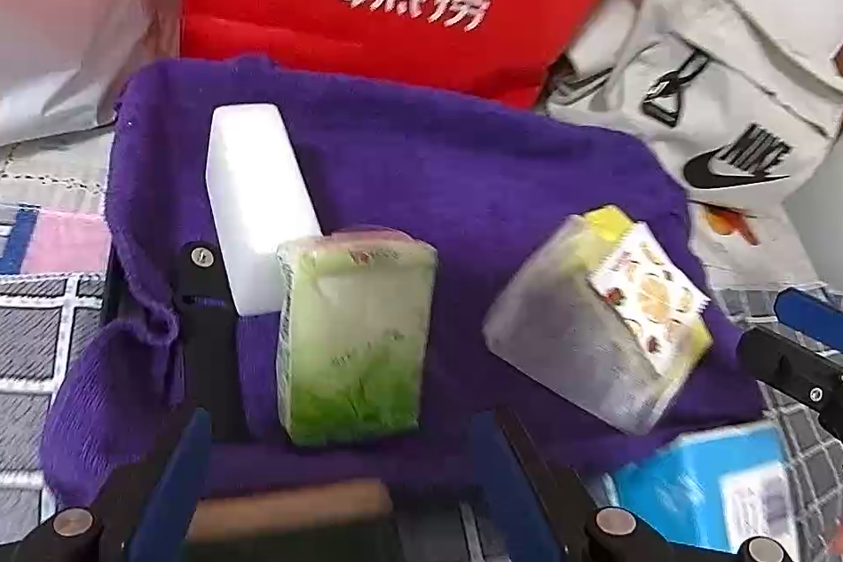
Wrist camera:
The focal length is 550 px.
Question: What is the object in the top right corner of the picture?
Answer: It is a whitish bag with a black Nike logo on it.

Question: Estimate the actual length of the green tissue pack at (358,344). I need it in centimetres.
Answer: Around 7.8 cm long.

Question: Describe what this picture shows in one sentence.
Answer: A gripper is held over a purple cloth with a white block, a green and white package and a translucent packet on it, surrounded by bags and a blue and white box.

